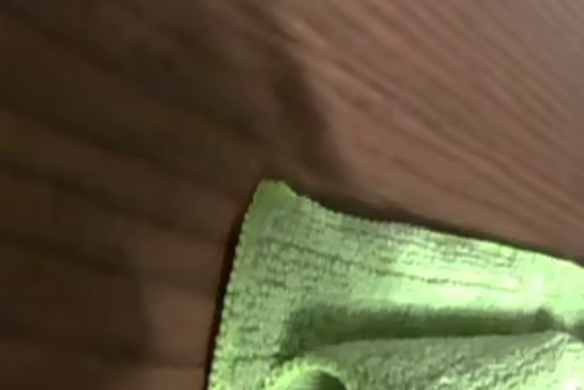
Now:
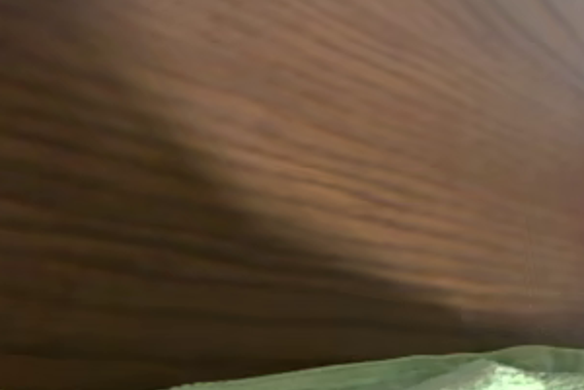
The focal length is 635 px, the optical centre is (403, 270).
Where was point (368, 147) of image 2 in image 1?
[530, 56]
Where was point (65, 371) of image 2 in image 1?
[318, 184]
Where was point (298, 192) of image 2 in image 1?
[480, 80]
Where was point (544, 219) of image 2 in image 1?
out of view
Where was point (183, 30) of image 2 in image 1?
out of view
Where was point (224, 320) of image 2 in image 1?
[420, 177]
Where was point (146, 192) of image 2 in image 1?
[387, 45]
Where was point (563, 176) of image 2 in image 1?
out of view
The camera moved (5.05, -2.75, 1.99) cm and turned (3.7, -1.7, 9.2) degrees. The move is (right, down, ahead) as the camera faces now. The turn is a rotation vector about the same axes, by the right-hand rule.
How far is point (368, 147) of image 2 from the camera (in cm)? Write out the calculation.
Match in image 1: (530, 56)
Lens distortion: small
Corrected for the turn = (530, 56) rotated by (-3.7, 1.7, -9.2) degrees = (515, 81)
Disparity in x = 515 - 368 = 147 px
Pixels from centre = 515 - 403 = 112 px
Depth = (focal length * move right - pixels from centre * move ahead) / disparity = (635 * 5.05 - 112 * 1.99) / 147 = (3206.75 - 222.88) / 147 = 2983.87 / 147 = 20.3 cm
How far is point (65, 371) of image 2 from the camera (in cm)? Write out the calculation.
Match in image 1: (318, 184)
Lens distortion: small
Corrected for the turn = (318, 184) rotated by (-3.7, 1.7, -9.2) degrees = (328, 239)
Disparity in x = 328 - 65 = 263 px
Pixels from centre = 328 - 403 = -75 px
Depth = (focal length * move right - pixels from centre * move ahead) / disparity = (635 * 5.05 - (-75) * 1.99) / 263 = (3206.75 - (-149.25)) / 263 = 3356 / 263 = 12.8 cm
